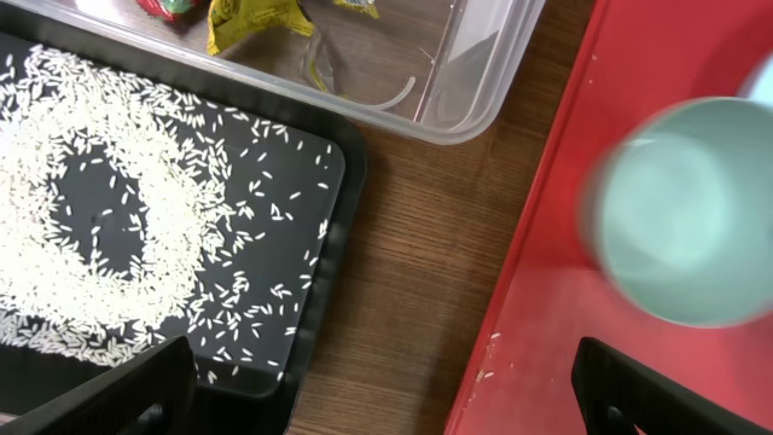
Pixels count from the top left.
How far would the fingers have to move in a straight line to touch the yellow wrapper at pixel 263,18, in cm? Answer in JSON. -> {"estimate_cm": 17.5}
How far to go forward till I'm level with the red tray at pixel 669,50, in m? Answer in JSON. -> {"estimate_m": 0.199}
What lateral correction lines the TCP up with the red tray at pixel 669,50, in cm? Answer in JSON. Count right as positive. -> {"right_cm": 18.0}
